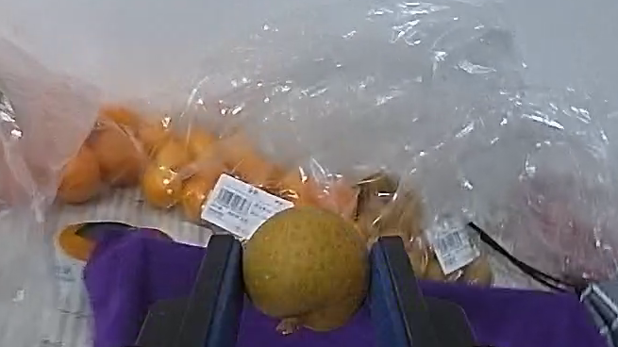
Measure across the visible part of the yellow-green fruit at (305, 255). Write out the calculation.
Actual span ≈ 2.5 cm
Edges: (305, 207), (305, 325)
Span in pixels = 325 − 207 = 118 px
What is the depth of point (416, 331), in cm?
8.6
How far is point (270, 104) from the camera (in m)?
0.446
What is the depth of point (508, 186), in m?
0.482
